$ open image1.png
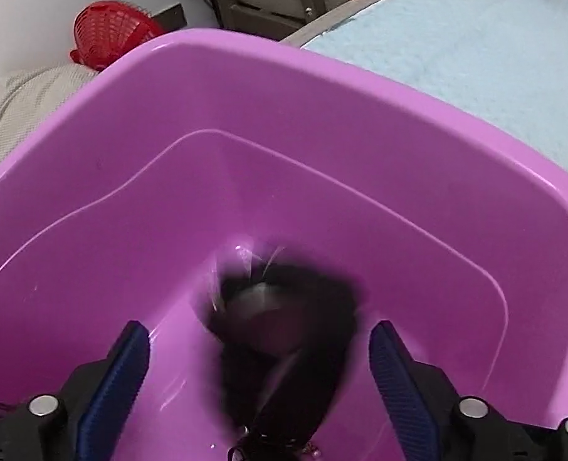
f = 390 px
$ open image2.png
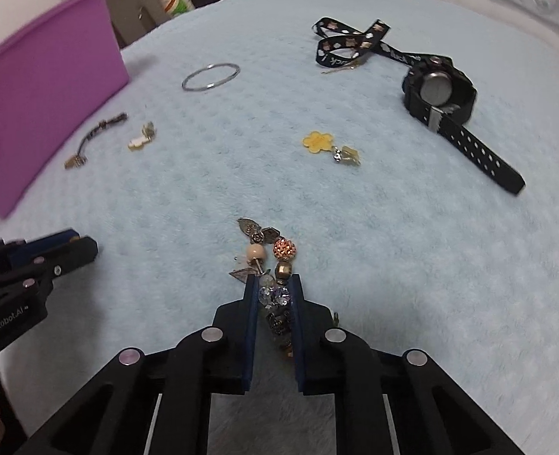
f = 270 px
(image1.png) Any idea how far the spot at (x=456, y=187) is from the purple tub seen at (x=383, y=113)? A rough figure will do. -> distance from the spot at (x=456, y=187) to the purple tub seen at (x=383, y=113) is roughly 43 mm
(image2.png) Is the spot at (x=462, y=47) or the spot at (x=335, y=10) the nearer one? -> Looking at the spot at (x=462, y=47) and the spot at (x=335, y=10), what sits nearer the lens is the spot at (x=462, y=47).
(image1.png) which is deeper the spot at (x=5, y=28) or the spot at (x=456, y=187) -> Between the spot at (x=5, y=28) and the spot at (x=456, y=187), the object deeper in the scene is the spot at (x=5, y=28).
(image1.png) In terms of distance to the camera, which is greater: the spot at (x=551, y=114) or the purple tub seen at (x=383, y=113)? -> As for the spot at (x=551, y=114) and the purple tub seen at (x=383, y=113), the farther away is the spot at (x=551, y=114).
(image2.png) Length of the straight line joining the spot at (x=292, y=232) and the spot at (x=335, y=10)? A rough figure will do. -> As the crow flies, the spot at (x=292, y=232) to the spot at (x=335, y=10) is 549 mm.
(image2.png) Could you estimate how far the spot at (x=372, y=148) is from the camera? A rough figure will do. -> The spot at (x=372, y=148) sits 168 mm from the camera.
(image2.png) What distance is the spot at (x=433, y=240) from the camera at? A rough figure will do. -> Measured from the camera, the spot at (x=433, y=240) is 126 mm away.
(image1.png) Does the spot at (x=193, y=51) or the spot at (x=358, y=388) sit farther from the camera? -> Of the two, the spot at (x=193, y=51) and the spot at (x=358, y=388), the farther is the spot at (x=358, y=388).
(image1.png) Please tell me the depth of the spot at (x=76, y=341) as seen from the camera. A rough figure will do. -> The distance between the lens and the spot at (x=76, y=341) is 233 mm.
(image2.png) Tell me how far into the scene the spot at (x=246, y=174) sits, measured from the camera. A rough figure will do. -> The camera sees the spot at (x=246, y=174) at a depth of 168 mm.
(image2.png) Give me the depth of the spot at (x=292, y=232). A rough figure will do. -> The z-distance from the camera to the spot at (x=292, y=232) is 141 mm.
